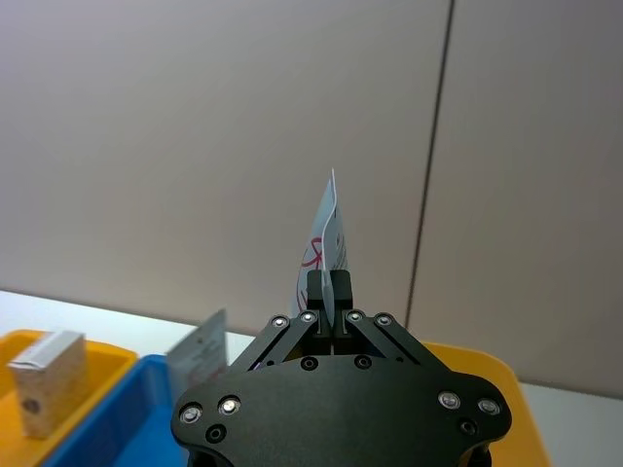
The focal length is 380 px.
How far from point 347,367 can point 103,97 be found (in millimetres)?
500

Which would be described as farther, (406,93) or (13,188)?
(13,188)

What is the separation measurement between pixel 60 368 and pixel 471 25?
20.40 inches

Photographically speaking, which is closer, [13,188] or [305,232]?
[305,232]

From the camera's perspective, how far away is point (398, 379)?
113mm

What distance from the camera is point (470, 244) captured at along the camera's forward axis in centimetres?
43.5

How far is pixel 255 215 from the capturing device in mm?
486

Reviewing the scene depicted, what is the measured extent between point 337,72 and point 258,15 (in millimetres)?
104

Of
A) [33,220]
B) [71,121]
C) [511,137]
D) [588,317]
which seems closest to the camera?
[511,137]

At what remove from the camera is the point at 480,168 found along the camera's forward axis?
0.400 meters

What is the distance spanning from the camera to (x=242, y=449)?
0.096 meters

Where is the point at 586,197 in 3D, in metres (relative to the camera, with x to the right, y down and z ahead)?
(0.280, -0.036, 0.387)

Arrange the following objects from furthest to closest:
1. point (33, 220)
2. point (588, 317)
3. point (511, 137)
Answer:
point (33, 220)
point (588, 317)
point (511, 137)

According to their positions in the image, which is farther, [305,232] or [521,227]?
[305,232]

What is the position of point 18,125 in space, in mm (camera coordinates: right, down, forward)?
(-409, -148, 525)

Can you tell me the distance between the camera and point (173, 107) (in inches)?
18.05

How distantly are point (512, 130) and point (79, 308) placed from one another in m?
0.677

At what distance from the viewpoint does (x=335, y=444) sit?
0.321 feet

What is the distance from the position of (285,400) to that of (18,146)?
0.618 m

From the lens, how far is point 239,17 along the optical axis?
407 millimetres

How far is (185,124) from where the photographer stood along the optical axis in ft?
1.514

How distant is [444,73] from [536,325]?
31.4 centimetres

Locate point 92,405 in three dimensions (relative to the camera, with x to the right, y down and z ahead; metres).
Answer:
(-0.208, 0.164, 0.358)
